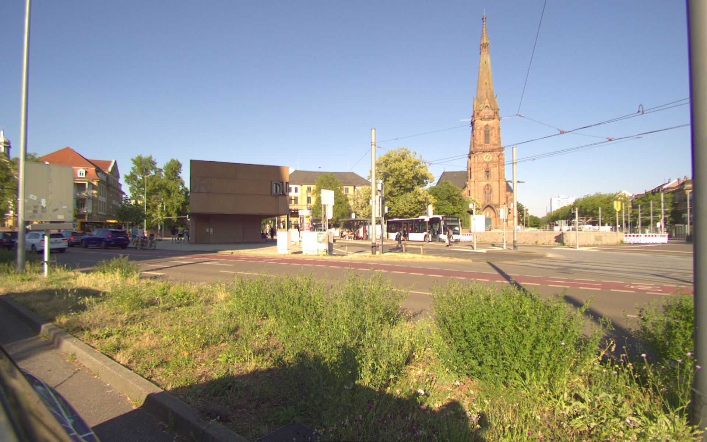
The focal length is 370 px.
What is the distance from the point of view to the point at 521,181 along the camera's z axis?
85.9ft

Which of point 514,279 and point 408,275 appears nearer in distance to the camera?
point 514,279

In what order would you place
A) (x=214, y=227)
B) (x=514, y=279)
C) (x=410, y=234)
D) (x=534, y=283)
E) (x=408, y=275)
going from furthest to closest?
(x=410, y=234)
(x=214, y=227)
(x=408, y=275)
(x=514, y=279)
(x=534, y=283)

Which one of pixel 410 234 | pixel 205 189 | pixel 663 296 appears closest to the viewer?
pixel 663 296

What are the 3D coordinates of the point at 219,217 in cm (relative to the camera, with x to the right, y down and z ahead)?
(-1307, -17, 3731)

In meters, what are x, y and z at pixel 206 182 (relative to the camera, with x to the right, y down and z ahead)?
(-13.01, -3.32, 33.61)

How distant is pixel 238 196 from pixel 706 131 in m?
34.8

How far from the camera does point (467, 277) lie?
11629mm

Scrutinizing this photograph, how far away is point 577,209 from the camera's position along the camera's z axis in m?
32.0

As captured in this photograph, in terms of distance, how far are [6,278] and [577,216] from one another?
36.8 metres

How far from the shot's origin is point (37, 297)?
7.31 metres

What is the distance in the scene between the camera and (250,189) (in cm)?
3514

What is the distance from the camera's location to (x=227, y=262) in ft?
57.7

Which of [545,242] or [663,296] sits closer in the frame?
[663,296]

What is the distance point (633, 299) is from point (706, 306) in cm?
112

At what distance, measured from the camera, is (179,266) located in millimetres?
15798

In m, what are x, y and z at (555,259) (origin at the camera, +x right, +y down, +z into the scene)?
(11.13, 2.07, 19.70)

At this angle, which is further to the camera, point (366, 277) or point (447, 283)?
point (366, 277)

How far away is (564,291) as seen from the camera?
9.05 meters

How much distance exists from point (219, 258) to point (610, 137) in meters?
19.8

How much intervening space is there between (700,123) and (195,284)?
426 inches

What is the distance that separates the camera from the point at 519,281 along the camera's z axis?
10.6 meters

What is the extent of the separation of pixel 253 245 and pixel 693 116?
3691cm
